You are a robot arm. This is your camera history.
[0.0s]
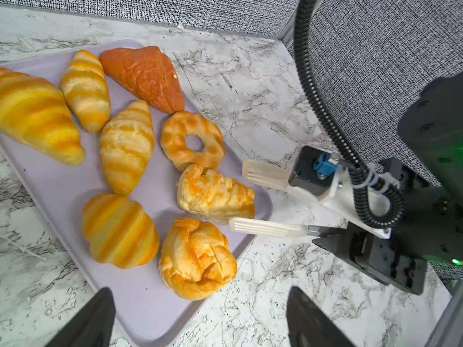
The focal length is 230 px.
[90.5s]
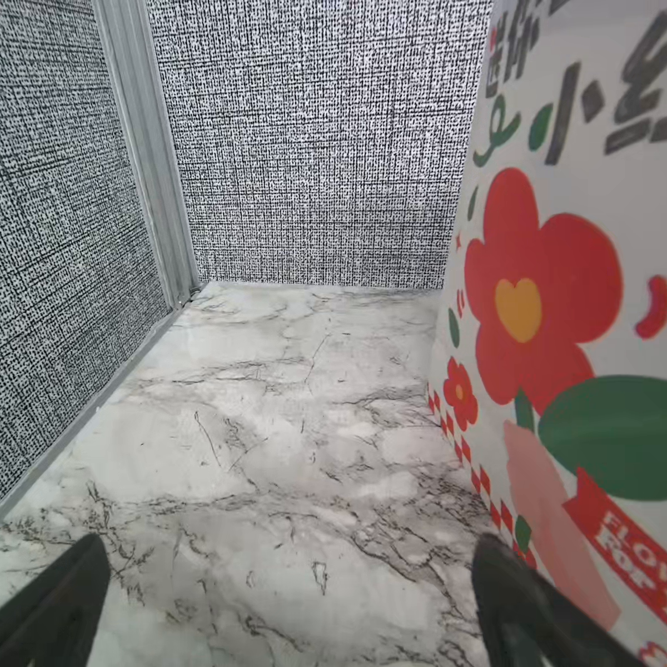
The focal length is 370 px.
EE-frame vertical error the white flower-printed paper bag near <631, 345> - Up: 35 mm.
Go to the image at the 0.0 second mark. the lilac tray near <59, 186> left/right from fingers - Left: 161 mm.
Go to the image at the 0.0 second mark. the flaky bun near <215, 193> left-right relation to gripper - Right.
